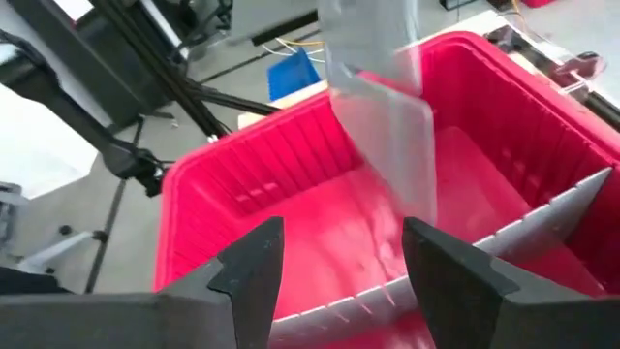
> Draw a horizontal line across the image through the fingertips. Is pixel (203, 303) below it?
yes
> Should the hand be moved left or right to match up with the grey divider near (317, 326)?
left
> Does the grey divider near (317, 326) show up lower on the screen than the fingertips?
yes
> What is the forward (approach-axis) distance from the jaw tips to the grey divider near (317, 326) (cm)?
roughly 19.3 cm
